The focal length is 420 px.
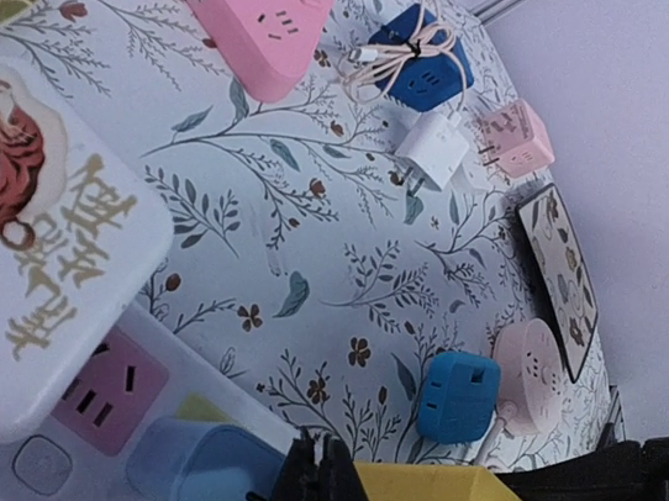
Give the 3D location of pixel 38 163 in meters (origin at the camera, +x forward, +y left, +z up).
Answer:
(0.059, 0.051, 0.015)

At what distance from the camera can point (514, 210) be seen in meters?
0.439

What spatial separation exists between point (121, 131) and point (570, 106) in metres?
0.715

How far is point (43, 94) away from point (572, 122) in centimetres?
76.1

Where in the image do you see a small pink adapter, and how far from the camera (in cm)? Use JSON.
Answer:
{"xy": [517, 138], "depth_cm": 40.7}

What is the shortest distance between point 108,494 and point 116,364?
40 mm

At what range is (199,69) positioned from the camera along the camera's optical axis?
202 mm

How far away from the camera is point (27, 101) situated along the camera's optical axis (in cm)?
5.9

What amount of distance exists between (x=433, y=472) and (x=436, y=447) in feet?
0.423

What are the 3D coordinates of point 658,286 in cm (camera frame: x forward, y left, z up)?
(55.8, -54.0, -6.2)

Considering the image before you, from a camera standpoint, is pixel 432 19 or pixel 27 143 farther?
pixel 432 19

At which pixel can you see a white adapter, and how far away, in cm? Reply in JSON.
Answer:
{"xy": [433, 152], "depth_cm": 27.9}

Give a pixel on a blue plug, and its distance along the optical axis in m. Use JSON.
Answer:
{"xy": [459, 397], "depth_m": 0.233}

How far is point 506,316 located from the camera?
0.354 meters

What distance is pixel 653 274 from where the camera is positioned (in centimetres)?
56.2

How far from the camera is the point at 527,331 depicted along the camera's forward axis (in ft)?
1.020

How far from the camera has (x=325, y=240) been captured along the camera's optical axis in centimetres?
22.8

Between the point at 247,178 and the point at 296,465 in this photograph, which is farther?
the point at 247,178

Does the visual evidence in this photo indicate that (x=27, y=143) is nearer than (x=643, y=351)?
Yes

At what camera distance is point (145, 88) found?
0.176 metres

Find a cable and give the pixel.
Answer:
(399, 51)
